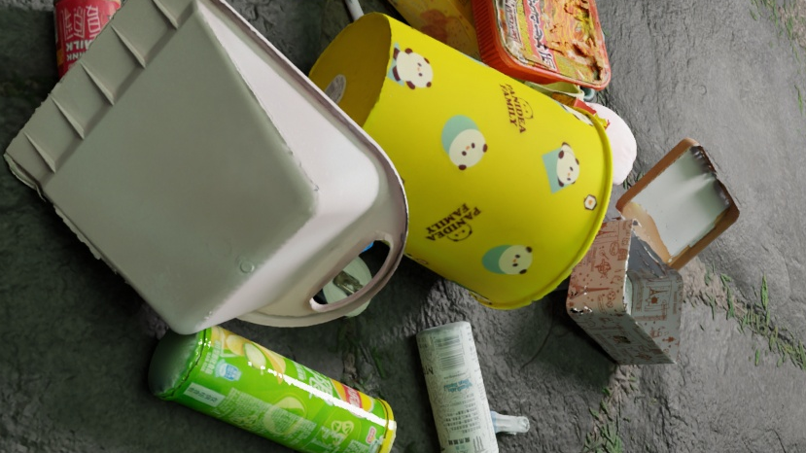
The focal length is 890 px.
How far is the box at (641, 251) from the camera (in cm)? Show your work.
Endpoints: (697, 142), (607, 352)
Actual size: about 29.2 cm
Apparent size = sqrt((697 - 607)^2 + (352 - 142)^2) = 228 px
Depth = focal length * actual size / apparent size = 890 * 29.2 / 228 = 114.0 cm
